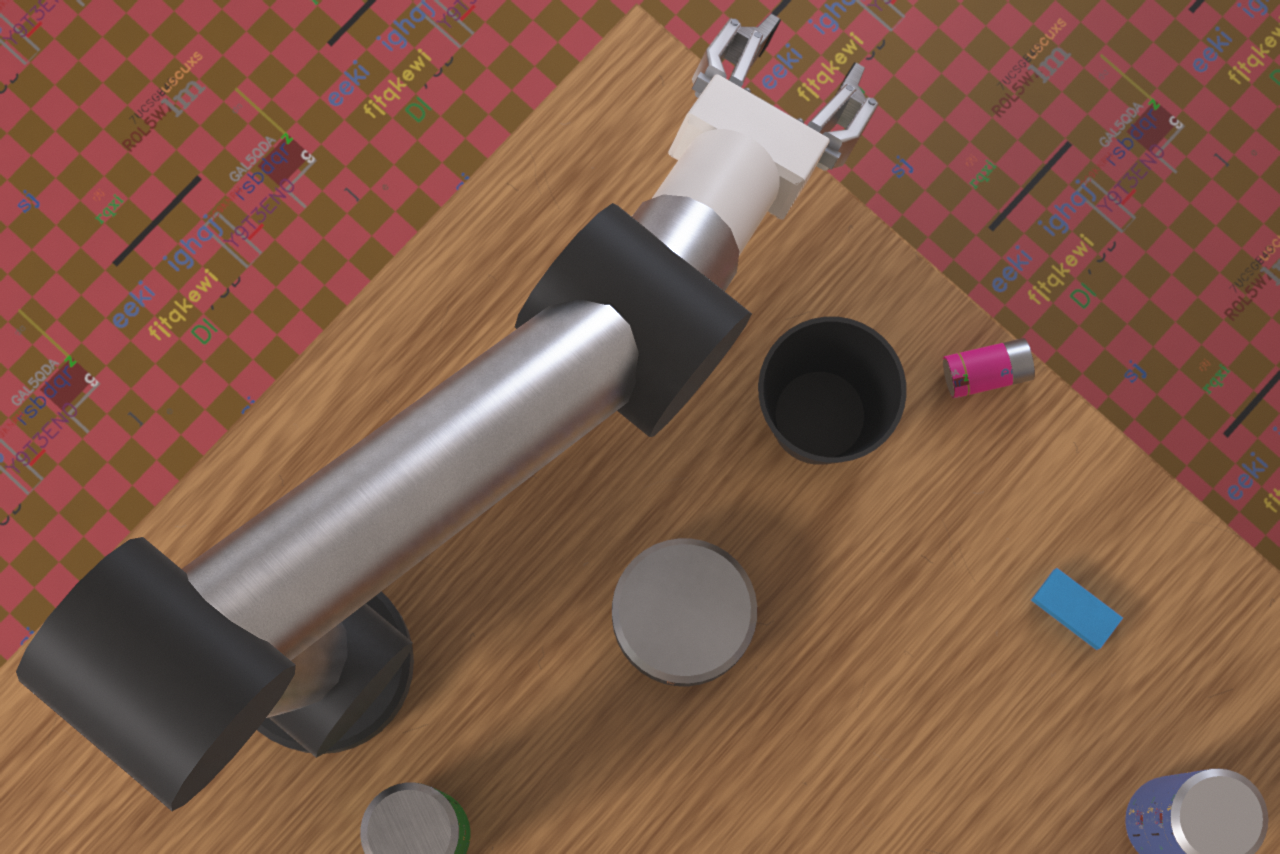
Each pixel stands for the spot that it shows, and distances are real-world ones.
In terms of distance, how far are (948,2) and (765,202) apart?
0.912 metres

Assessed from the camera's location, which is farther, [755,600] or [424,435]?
[755,600]

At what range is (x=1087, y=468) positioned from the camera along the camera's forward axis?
5.209 feet

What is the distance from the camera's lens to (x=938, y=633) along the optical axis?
1570 mm

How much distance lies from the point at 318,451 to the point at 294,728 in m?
0.211

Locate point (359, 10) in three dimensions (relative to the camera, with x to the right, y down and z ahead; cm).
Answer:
(-24.0, -35.7, 226.0)

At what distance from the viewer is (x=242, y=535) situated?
1176mm

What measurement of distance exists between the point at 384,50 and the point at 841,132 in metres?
0.862

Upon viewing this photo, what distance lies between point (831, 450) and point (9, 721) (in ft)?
1.684

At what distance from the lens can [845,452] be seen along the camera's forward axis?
5.154 ft

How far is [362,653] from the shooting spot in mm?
1425

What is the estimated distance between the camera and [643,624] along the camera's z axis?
1.534 meters

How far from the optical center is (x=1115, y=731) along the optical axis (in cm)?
156.2

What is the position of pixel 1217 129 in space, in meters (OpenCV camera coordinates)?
(0.494, -0.254, 2.253)

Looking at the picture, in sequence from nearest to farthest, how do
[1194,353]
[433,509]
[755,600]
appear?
1. [433,509]
2. [755,600]
3. [1194,353]

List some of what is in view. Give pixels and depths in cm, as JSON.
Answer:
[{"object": "can", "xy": [684, 612], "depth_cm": 153.5}, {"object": "block", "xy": [1076, 609], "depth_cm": 156.1}]

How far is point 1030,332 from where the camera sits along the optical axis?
2.222 meters

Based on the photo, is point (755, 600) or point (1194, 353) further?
point (1194, 353)
